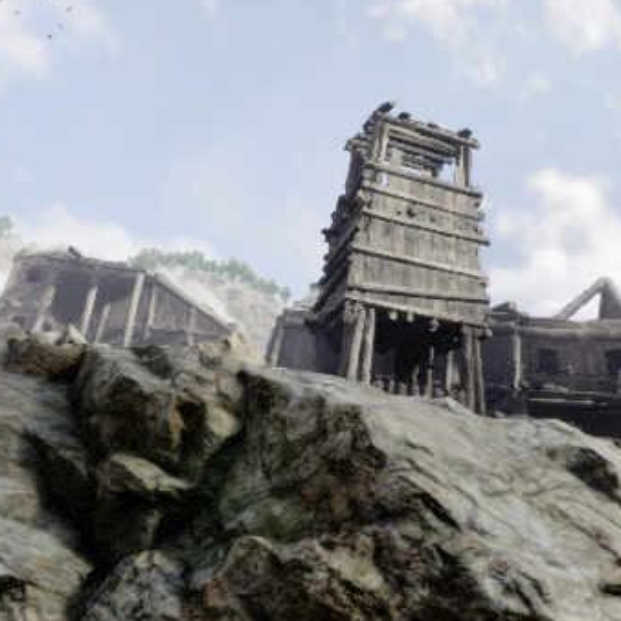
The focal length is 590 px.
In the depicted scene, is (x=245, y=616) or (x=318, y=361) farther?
(x=318, y=361)

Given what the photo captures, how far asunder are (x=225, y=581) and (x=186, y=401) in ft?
5.51

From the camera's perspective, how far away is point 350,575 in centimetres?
371

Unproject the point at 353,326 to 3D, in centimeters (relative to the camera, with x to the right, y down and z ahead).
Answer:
(106, 34, 1379)

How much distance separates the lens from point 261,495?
15.4 ft

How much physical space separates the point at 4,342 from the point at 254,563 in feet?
15.1

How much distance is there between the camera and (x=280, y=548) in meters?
4.14

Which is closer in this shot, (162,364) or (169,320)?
(162,364)

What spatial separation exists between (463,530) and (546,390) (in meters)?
16.8

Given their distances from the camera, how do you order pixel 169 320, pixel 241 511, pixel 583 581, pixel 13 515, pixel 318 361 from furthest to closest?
1. pixel 169 320
2. pixel 318 361
3. pixel 13 515
4. pixel 241 511
5. pixel 583 581

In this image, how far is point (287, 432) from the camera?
489 cm

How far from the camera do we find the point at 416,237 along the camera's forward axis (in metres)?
14.9

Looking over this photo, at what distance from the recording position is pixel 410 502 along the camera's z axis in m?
3.90

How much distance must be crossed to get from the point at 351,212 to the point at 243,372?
34.6 ft

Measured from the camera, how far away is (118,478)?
5028 mm

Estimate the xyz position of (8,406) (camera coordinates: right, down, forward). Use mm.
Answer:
(-2789, 873, 5873)

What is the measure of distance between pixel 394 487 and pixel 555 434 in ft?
11.4

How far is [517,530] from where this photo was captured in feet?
13.2

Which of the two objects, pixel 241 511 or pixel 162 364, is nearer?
pixel 241 511

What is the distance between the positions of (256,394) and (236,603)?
6.01 feet

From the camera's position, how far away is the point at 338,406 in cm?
478

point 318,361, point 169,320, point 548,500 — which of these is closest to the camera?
point 548,500

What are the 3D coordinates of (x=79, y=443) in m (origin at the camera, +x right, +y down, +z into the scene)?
(-2.10, 1.20, 5.78)
